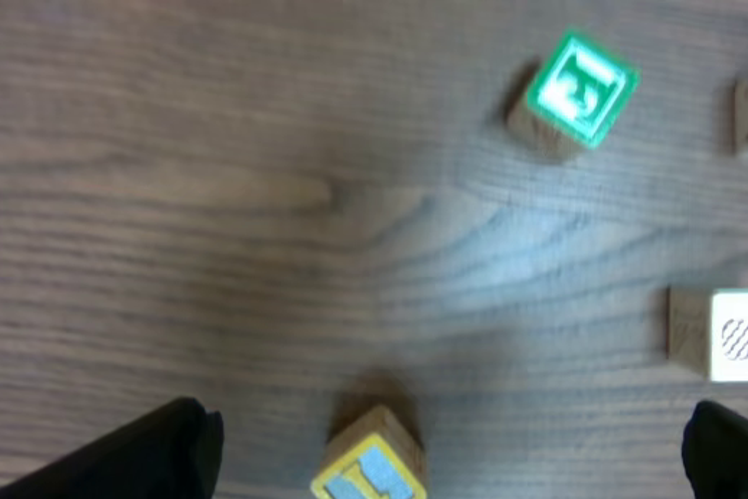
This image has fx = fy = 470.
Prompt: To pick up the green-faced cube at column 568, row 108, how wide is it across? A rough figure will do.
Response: 0.03 m

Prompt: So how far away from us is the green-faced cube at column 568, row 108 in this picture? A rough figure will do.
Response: 0.15 m

